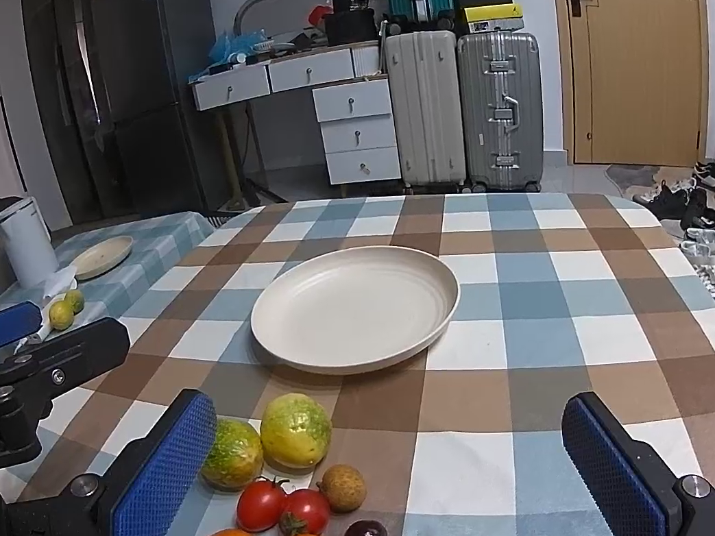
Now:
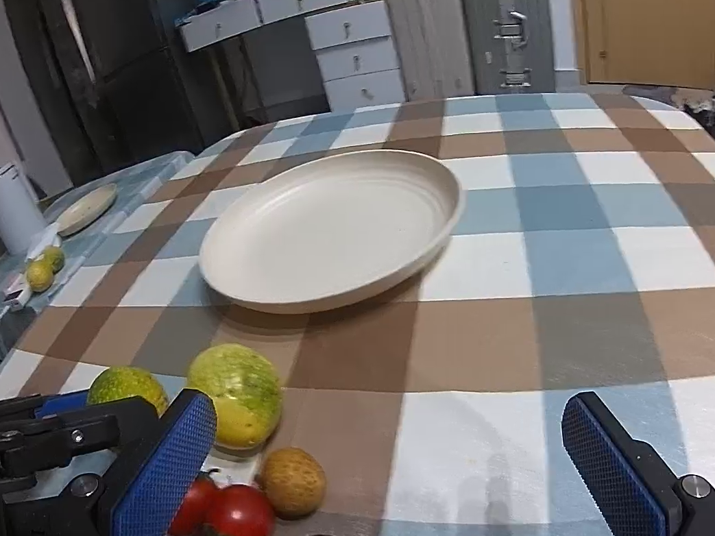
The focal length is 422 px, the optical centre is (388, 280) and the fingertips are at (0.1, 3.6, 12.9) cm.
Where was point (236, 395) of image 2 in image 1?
[305, 428]
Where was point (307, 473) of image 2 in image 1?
[357, 480]
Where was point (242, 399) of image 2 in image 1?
[309, 431]
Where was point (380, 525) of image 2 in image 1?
[404, 516]
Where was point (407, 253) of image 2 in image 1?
[417, 334]
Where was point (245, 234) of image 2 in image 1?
[287, 308]
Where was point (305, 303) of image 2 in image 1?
[341, 368]
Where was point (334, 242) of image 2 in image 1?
[359, 321]
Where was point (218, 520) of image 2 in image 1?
[295, 511]
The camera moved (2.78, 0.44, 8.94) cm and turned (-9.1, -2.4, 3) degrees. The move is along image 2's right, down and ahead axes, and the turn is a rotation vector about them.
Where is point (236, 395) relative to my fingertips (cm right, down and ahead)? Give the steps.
Same point in image 1: (305, 428)
Lens distortion: small
Corrected for the turn = (305, 428) rotated by (9.1, 2.4, -3) degrees = (332, 359)
Disparity in x = 332 − 236 = 96 px
Pixels from centre = 332 − 388 = -56 px
Depth = (focal length × move right − pixels from centre × move ahead) / disparity = (422 × 2.78 − (-56) × 8.94) / 96 = (1173.16 − (-500.64)) / 96 = 1673.8 / 96 = 17.4 cm
Right of the camera ≈ -6.8 cm
Down from the camera ≈ 5.1 cm
Offset = (right, down, depth) − fingertips = (-6.8, 5.1, 17.4) − (0.1, 3.6, 12.9) = (-6.9, 1.5, 4.5) cm
Between the fingers? no
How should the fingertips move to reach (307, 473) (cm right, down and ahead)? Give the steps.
Same point in image 1: (357, 480)
Lens distortion: noticeable, but triangulation still works here
Corrected for the turn = (357, 480) rotated by (9.1, 2.4, -3) degrees = (384, 404)
Disparity in x = 384 − 307 = 77 px
Pixels from centre = 384 − 388 = -4 px
Depth = (focal length × move right − pixels from centre × move ahead) / disparity = (422 × 2.78 − (-4) × 8.94) / 77 = (1173.16 − (-35.76)) / 77 = 1208.92 / 77 = 15.7 cm
Right of the camera ≈ -3.3 cm
Down from the camera ≈ 7.9 cm
Offset = (right, down, depth) − fingertips = (-3.3, 7.9, 15.7) − (0.1, 3.6, 12.9) = (-3.4, 4.3, 2.8) cm
Between the fingers? no
